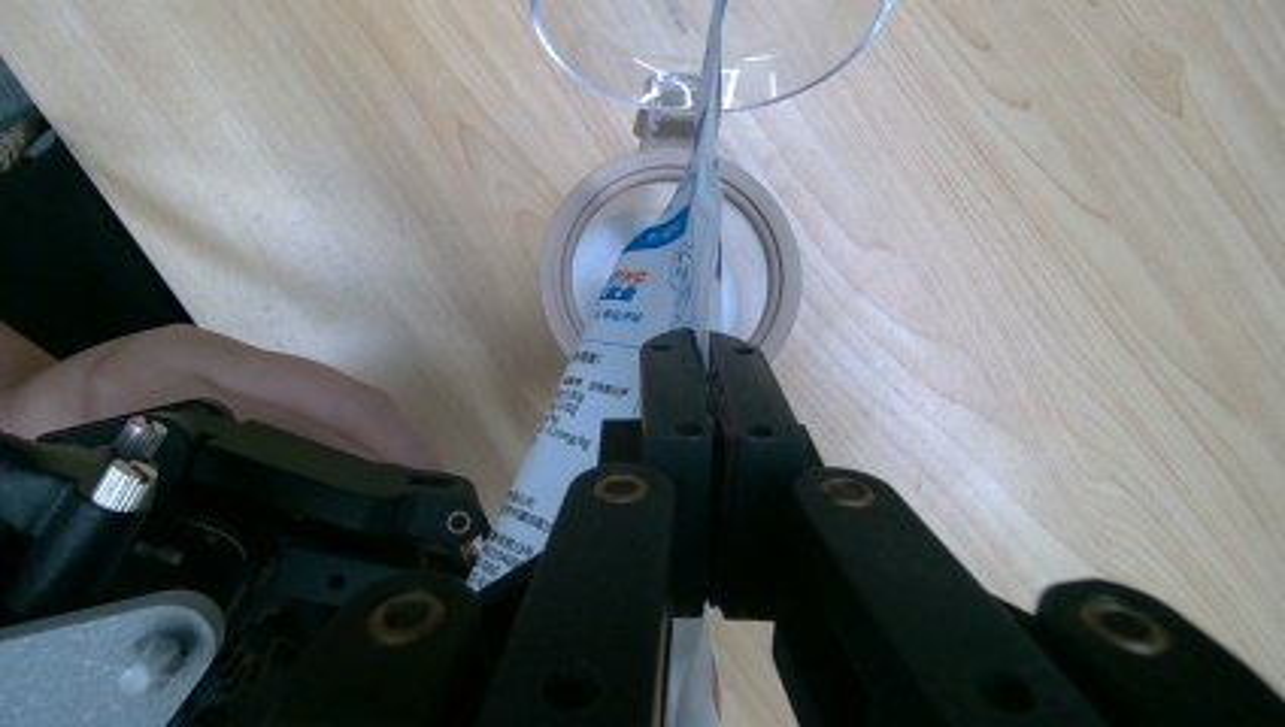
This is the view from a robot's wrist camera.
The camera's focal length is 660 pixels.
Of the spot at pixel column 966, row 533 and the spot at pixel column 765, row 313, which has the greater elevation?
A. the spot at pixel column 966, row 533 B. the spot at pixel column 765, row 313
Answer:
B.
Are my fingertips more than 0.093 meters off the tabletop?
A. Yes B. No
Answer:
A.
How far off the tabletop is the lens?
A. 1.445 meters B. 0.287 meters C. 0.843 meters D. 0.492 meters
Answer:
B.
